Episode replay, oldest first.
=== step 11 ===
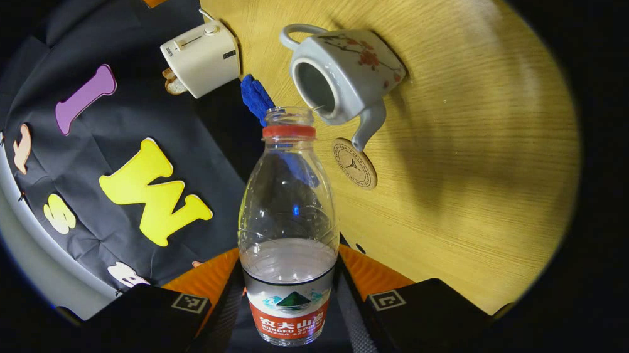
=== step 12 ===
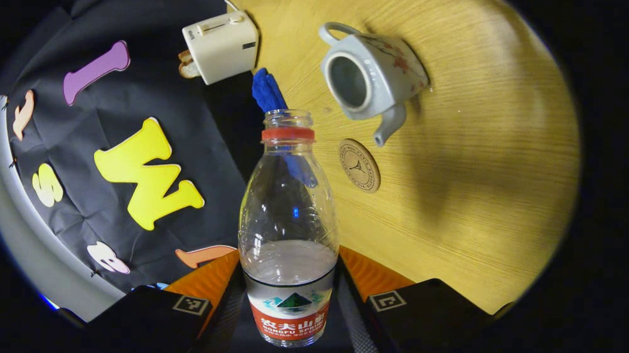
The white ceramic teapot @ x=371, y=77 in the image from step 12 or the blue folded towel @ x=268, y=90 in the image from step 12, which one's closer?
white ceramic teapot
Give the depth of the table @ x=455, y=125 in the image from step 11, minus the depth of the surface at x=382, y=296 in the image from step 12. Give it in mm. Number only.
49
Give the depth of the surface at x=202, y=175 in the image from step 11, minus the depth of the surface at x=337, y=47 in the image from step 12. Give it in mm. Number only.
408
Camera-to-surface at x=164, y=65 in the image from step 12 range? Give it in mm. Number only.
367
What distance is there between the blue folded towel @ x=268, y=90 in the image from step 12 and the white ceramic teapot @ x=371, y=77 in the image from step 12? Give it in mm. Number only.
433
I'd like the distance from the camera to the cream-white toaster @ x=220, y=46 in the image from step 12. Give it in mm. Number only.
329
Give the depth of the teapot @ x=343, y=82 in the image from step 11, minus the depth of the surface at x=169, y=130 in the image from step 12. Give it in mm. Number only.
-348
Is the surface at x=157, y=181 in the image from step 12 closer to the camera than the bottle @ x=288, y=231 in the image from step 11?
No
